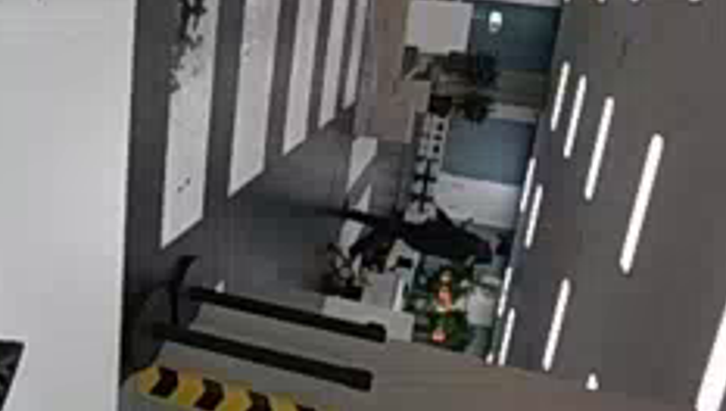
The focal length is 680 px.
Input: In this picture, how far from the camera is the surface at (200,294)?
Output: 9.6ft
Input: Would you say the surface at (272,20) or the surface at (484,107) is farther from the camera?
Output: the surface at (484,107)
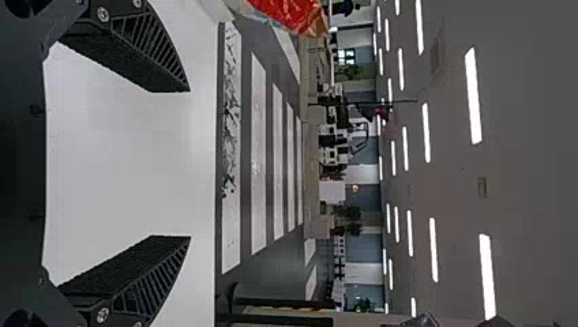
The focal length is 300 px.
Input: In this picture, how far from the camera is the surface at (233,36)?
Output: 9.2ft
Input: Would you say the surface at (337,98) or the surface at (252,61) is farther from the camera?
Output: the surface at (337,98)
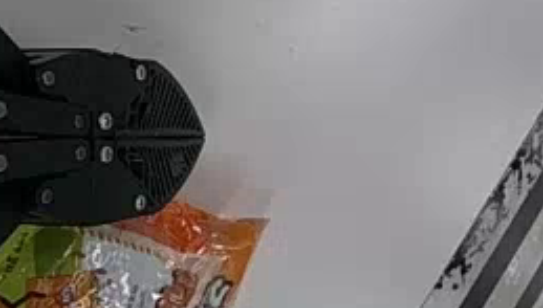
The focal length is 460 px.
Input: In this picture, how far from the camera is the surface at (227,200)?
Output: 0.9ft
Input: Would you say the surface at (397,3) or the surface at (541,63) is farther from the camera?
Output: the surface at (541,63)
